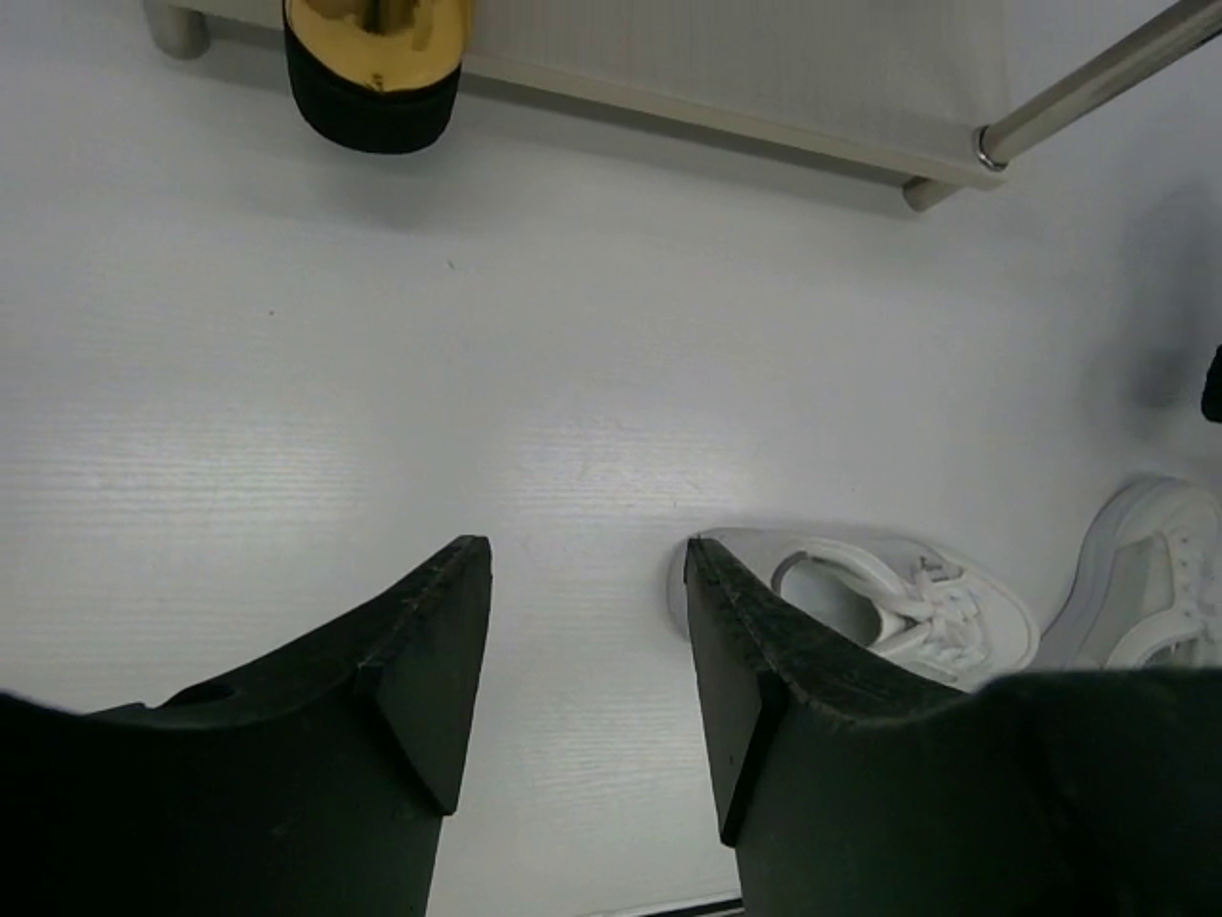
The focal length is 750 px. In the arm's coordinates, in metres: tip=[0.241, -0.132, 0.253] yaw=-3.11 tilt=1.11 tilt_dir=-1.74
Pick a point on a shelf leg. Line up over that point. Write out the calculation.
Shelf leg: at (1089, 77)
Going straight down, the gripper lands at: (428, 587)
Offset right in the picture ≈ 0.320 m
Offset up in the picture ≈ 0.267 m
Picture right, in the arm's axes = (cos(yaw), sin(yaw)) = (cos(-3.11), sin(-3.11)) = (-1.000, -0.032)
Picture up, in the arm's axes = (-sin(yaw), cos(yaw)) = (0.032, -1.000)
Move = offset right × picture right + offset up × picture up = 0.320 × (-1.000, -0.032) + 0.267 × (0.032, -1.000) = (-0.311, -0.277) m
Goal = tip + move = (0.241, -0.132) + (-0.311, -0.277) = (-0.070, -0.409) m
Distance to move = √((-0.311)² + (-0.277)²) = 0.416 m
Lined up before moving (within 0.02 m)? 0.416 ≥ 0.02, so no
